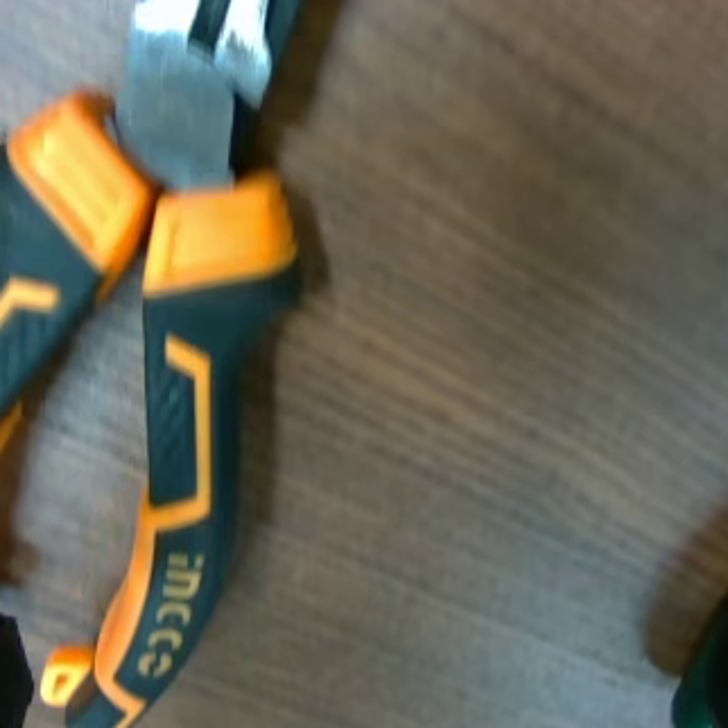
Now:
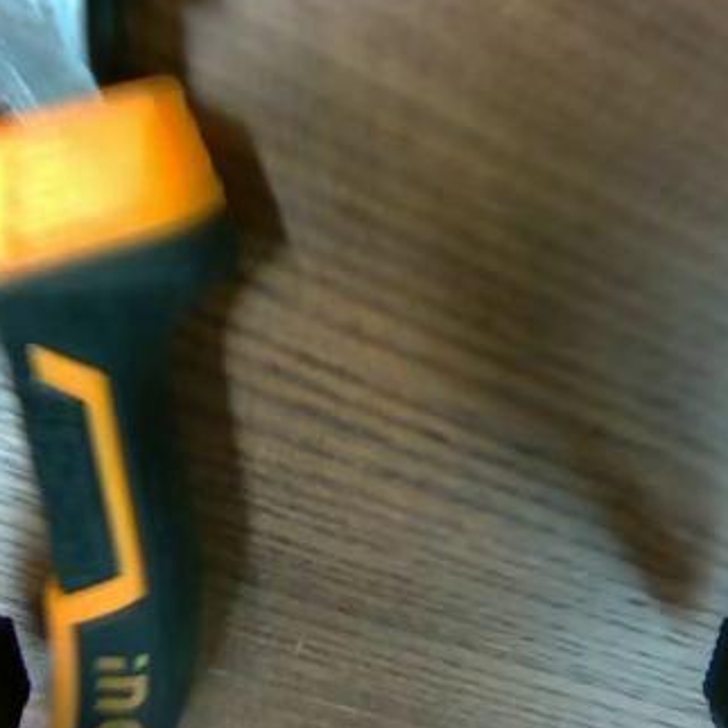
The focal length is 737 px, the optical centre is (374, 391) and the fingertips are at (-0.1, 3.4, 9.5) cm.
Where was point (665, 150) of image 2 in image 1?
[591, 244]
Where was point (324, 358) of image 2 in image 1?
[344, 363]
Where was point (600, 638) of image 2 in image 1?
[523, 592]
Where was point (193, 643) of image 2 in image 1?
[228, 561]
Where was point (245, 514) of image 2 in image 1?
[273, 472]
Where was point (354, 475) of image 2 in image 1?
[355, 449]
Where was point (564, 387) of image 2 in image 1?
[510, 400]
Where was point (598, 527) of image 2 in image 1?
[526, 504]
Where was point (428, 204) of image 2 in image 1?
[429, 266]
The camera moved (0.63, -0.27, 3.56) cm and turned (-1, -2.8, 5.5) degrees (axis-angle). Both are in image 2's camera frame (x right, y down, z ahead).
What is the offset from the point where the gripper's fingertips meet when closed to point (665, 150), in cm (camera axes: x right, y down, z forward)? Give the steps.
Match in image 1: (591, 244)
Lens distortion: small
Corrected for the turn = (591, 244) rotated by (1, 2.8, -5.5) degrees = (616, 206)
Parallax in y = 206 - 150 = 56 px
Pixels from centre = 206 - 391 = -185 px
Depth = (focal length × move down - pixels from centre × move ahead) / parallax = (737 × (-0.27) - (-185) × 3.56) / 56 = (-198.99 - (-658.6)) / 56 = 459.61 / 56 = 8.2 cm
Right of the camera = (x - centre x) × depth / focal length = (665 - 374) × 8.2 / 737 = 3.2 cm
Down from the camera = (y - centre y) × depth / focal length = (150 - 391) × 8.2 / 737 = -2.7 cm
Offset = (right, down, depth) - fingertips = (3.2, -2.7, 8.2) - (-0.1, 3.4, 9.5) = (3.3, -6.1, -1.3) cm
Is that point where the fingertips would close? no
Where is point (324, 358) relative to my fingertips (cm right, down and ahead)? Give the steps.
Match in image 1: (344, 363)
Lens distortion: small
Corrected for the turn = (344, 363) rotated by (1, 2.8, -5.5) degrees = (377, 351)
Parallax in x = 377 - 324 = 53 px
Pixels from centre = 377 - 374 = 3 px
Depth = (focal length × move right - pixels from centre × move ahead) / parallax = (737 × 0.63 - 3 × 3.56) / 53 = (464.31 - 10.68) / 53 = 453.63 / 53 = 8.6 cm
Right of the camera = (x - centre x) × depth / focal length = (324 - 374) × 8.6 / 737 = -0.6 cm
Down from the camera = (y - centre y) × depth / focal length = (358 - 391) × 8.6 / 737 = -0.4 cm
Offset = (right, down, depth) - fingertips = (-0.6, -0.4, 8.6) - (-0.1, 3.4, 9.5) = (-0.5, -3.8, -0.9) cm
Is that point where the fingertips would close? no
